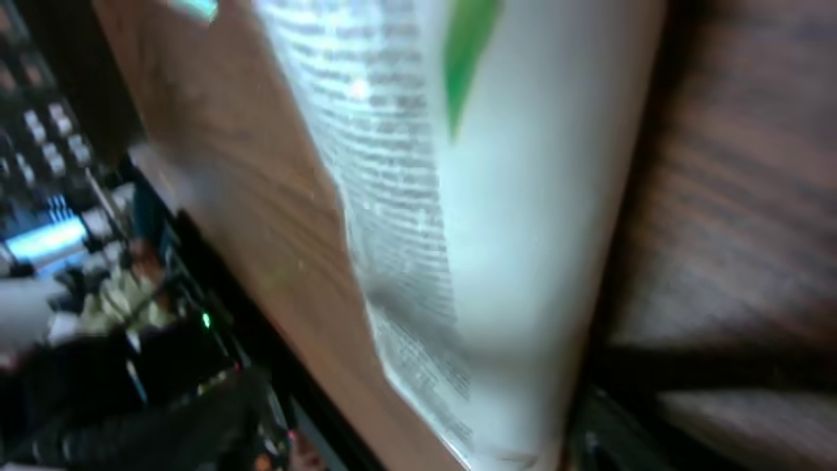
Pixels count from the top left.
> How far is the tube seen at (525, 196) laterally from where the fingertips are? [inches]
0.6 inches to the right or so.
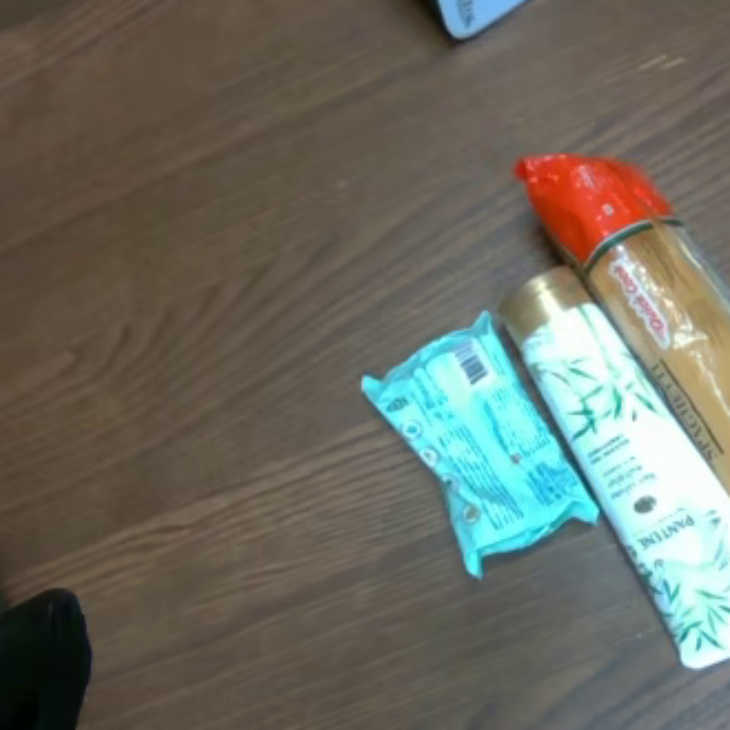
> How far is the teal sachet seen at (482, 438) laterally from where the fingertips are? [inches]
0.6 inches to the right or so.
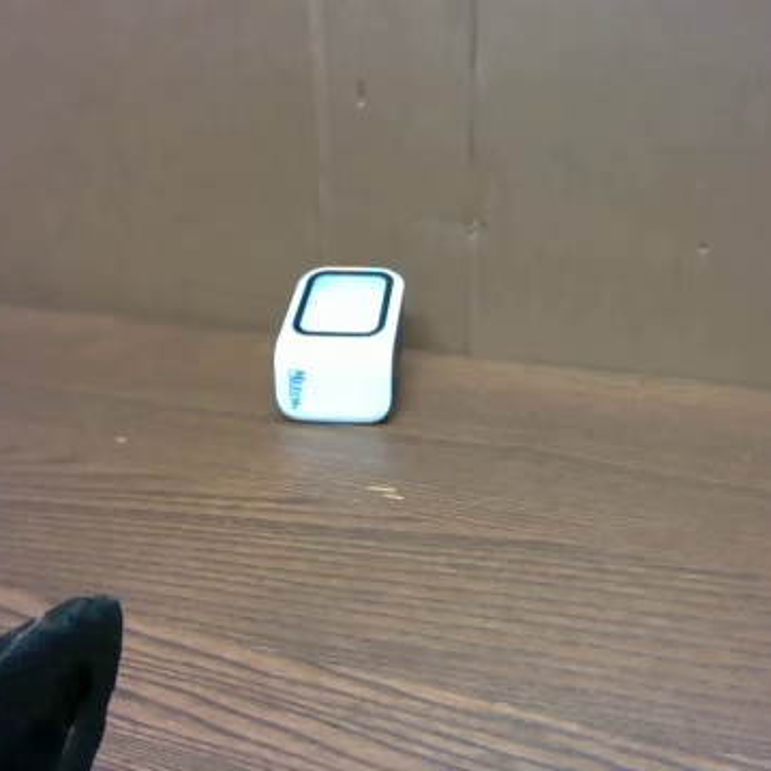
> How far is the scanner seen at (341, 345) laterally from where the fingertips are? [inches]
3.3 inches to the left or so.
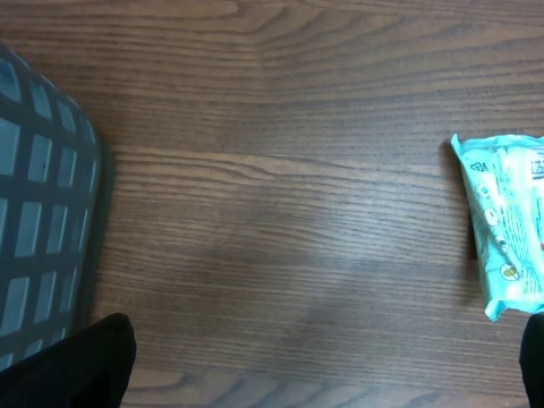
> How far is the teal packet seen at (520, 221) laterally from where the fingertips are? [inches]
5.3 inches to the right or so.
